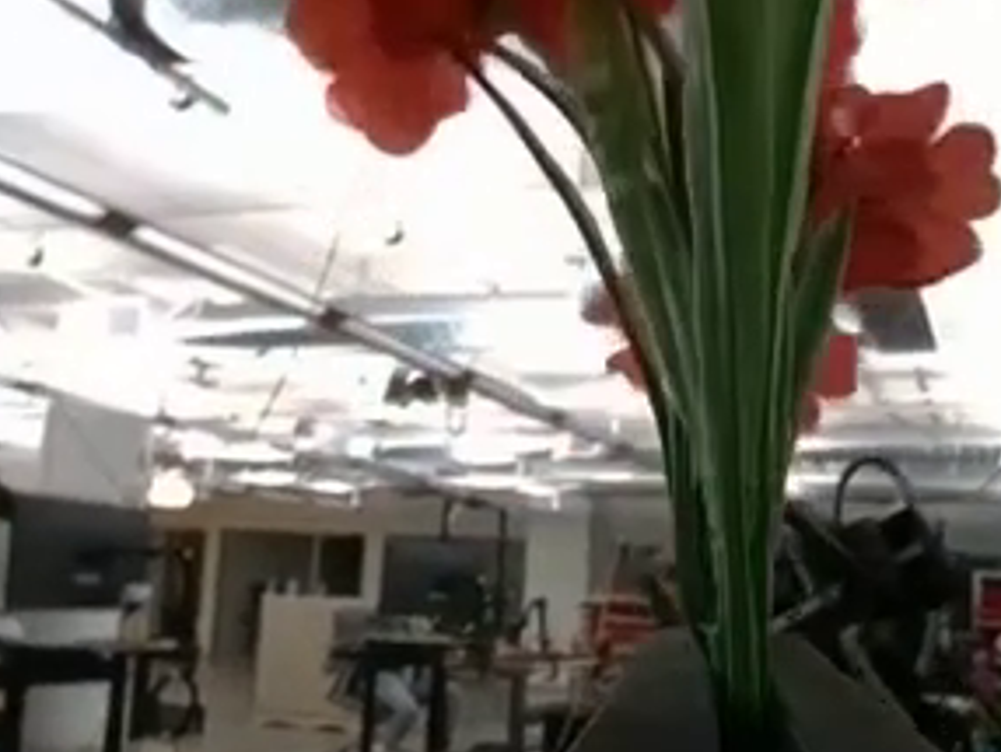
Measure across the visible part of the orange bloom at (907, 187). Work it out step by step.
True size ≈ 1.7 cm
Edge pixels: (904, 97), (911, 289)
Apparent size = √((911 - 904)² + (289 - 97)²) = 192 px
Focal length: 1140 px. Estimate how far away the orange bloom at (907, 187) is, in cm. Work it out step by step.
Depth = focal length · true size / apparent size = 1140 · 1.7 / 192 = 10.1 cm
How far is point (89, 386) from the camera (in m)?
4.99
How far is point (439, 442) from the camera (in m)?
5.49
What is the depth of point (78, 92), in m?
3.32
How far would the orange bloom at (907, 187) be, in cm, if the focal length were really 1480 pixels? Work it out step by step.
Depth = focal length · true size / apparent size = 1480 · 1.7 / 192 = 13.1 cm
